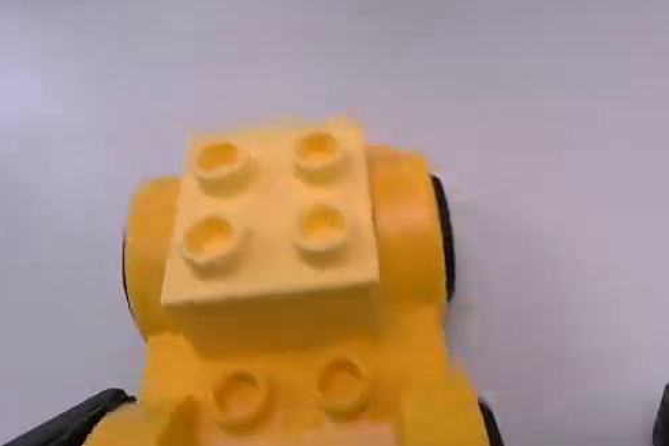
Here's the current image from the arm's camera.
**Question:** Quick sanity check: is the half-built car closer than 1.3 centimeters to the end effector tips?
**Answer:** No.

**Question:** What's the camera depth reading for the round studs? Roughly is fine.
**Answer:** 9 centimeters.

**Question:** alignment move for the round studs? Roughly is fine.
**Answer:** Left 1 centimeter, up 1 centimeter.

